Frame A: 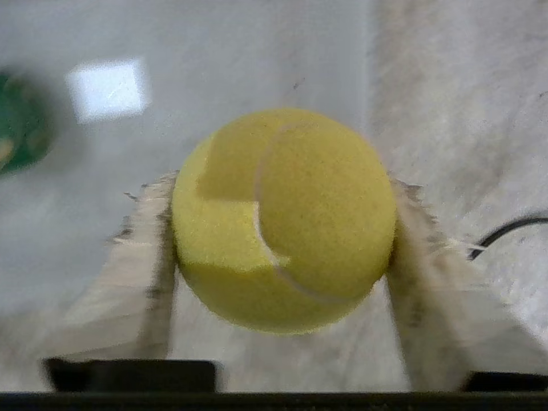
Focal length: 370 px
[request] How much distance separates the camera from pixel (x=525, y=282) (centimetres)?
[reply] 40.8 centimetres
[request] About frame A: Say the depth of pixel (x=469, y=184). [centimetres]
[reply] 33.5 centimetres
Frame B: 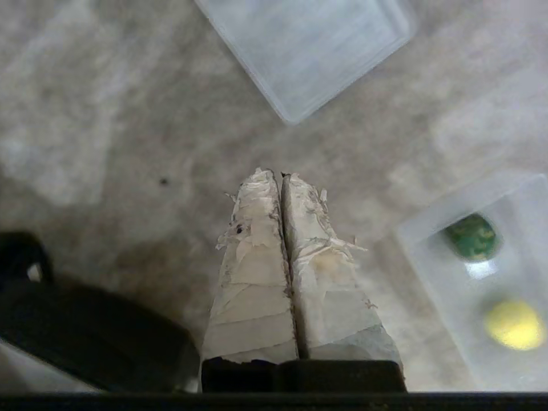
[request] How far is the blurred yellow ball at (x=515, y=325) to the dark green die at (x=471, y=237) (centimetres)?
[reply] 16.3 centimetres
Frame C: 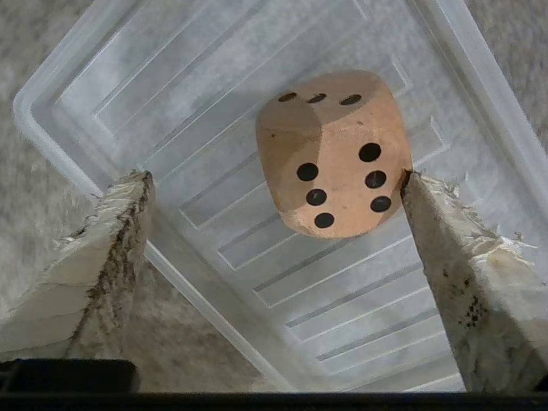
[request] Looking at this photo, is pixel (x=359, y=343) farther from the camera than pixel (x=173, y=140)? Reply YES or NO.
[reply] YES
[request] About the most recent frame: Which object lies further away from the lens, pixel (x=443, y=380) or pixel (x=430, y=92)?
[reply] pixel (x=443, y=380)
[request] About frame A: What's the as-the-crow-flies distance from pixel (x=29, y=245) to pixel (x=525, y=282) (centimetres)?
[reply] 47.6 centimetres
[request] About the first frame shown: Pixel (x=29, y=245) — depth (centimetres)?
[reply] 25.4 centimetres
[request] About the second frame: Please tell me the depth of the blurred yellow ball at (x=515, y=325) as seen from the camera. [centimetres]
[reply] 52.9 centimetres
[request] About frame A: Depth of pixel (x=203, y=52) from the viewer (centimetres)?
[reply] 24.3 centimetres
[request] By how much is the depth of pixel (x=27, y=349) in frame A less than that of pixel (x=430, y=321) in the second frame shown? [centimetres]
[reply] 25.5 centimetres
